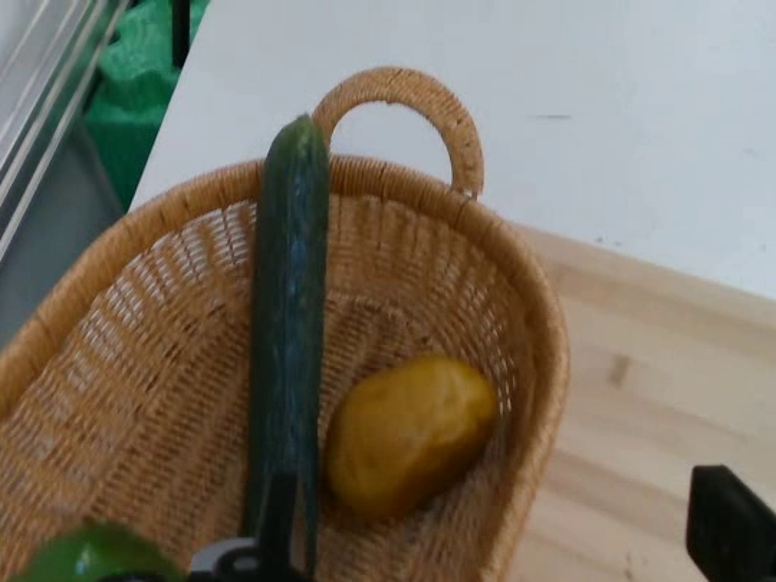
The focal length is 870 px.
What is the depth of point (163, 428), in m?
0.482
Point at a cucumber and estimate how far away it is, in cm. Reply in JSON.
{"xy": [292, 216], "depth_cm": 44.9}
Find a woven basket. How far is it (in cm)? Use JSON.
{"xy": [107, 416], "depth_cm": 47.9}
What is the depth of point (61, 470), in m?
0.462
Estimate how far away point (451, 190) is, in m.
0.466
